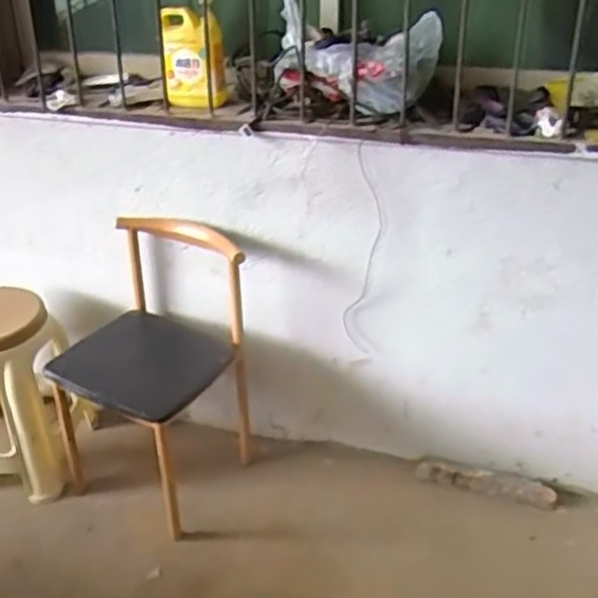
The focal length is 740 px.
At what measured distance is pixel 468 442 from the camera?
74.16 inches

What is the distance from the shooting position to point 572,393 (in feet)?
5.680

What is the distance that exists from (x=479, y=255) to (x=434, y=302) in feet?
0.542

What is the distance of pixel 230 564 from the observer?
5.692 ft

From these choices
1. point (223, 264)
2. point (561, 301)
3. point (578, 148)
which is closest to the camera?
point (578, 148)

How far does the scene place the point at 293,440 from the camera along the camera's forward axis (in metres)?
2.032

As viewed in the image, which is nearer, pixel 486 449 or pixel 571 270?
pixel 571 270

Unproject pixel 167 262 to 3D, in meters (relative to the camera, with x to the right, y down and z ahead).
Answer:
(-0.331, -0.093, 1.849)

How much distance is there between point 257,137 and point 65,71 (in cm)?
55.6

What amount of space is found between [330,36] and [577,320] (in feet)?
2.733

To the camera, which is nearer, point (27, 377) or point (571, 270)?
point (571, 270)

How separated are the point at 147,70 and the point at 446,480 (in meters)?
1.272

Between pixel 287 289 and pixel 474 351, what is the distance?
0.474 meters

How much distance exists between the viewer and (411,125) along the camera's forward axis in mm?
1625

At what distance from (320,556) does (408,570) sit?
0.669 feet

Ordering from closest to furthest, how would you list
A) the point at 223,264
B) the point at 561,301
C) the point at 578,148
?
the point at 578,148 → the point at 561,301 → the point at 223,264

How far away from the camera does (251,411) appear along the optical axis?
2.027 metres

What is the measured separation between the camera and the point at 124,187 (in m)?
1.826

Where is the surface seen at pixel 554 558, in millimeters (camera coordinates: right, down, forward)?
(581, 590, 1715)

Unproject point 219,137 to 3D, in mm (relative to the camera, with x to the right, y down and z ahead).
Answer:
(-184, -372, 1682)

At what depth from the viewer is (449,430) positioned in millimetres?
1882

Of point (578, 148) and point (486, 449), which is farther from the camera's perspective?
point (486, 449)

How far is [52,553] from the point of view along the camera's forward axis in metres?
1.726
